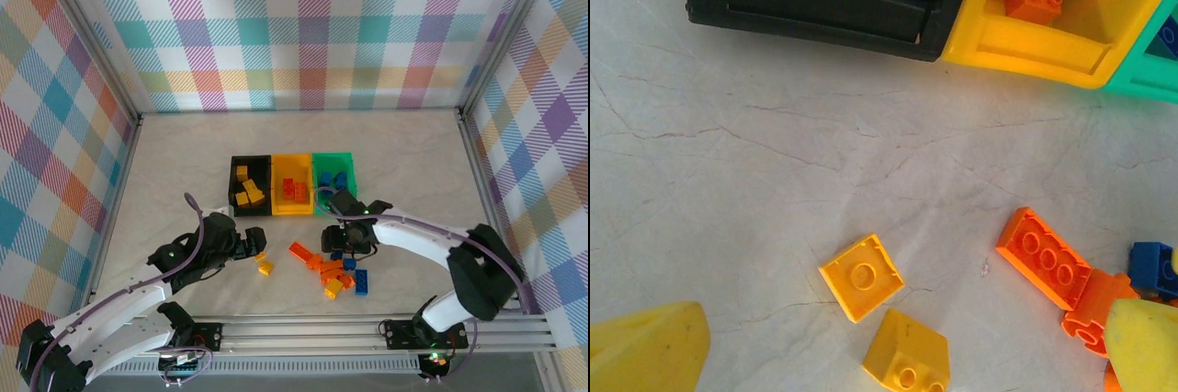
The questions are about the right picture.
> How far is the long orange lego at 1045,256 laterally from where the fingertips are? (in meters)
0.089 meters right
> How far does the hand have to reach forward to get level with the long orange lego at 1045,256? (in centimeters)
13.0 centimeters
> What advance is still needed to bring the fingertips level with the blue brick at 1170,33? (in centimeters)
26.1 centimeters
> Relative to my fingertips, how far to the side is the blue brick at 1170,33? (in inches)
8.4 inches right
